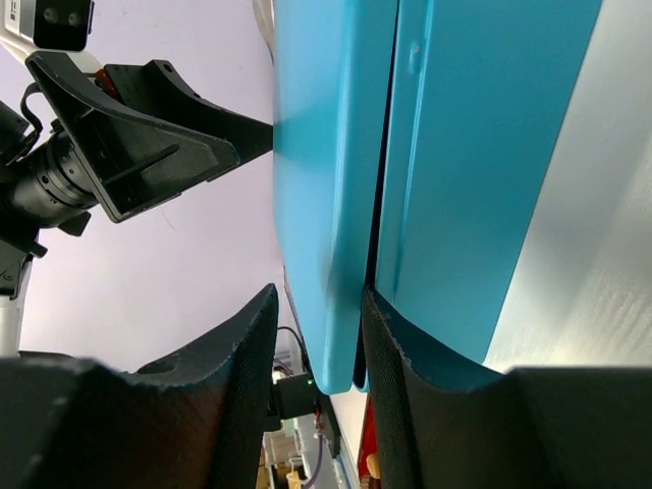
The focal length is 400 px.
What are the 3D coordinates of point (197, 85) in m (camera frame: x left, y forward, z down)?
(0.213, 0.647, -0.259)

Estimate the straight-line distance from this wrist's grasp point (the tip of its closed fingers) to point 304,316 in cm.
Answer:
4.9

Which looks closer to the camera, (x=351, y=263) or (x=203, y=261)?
(x=351, y=263)

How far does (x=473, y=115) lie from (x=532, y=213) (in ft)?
0.159

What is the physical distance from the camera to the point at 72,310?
31.41 inches

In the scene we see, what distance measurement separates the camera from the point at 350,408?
0.469m

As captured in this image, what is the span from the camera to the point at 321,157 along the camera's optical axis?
137mm

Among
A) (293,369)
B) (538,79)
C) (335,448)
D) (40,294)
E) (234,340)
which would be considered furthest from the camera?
(293,369)

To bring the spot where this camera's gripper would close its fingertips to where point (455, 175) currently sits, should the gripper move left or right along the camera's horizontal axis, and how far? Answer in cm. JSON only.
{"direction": "right", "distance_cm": 4.2}

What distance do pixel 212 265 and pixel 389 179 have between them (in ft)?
2.505

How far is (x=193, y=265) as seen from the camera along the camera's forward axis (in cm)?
82.0

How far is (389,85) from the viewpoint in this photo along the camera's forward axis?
10.6 centimetres

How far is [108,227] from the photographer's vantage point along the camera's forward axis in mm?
731

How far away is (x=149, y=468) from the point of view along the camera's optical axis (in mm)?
47

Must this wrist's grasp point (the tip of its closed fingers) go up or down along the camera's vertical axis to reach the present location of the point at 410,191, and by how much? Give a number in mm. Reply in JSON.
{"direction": "up", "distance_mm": 34}

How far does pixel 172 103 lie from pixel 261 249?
55.0 centimetres

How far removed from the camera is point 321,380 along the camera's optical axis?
16.8 centimetres

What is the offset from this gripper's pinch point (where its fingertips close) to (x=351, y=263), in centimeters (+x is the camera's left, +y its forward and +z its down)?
(-1.1, -1.7, -1.2)

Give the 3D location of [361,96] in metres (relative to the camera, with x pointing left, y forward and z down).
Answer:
(-0.009, 0.106, -0.039)

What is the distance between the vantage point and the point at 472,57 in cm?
10.4

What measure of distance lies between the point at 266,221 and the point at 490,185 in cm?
70.8

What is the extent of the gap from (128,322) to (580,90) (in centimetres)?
91.1

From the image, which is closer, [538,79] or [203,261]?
[538,79]

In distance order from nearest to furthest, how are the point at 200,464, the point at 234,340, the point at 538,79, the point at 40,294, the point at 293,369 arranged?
the point at 200,464
the point at 234,340
the point at 538,79
the point at 40,294
the point at 293,369

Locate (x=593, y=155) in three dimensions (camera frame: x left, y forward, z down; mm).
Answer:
(-77, 115, -26)

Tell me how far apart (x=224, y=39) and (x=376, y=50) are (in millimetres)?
615

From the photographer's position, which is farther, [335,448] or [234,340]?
[335,448]
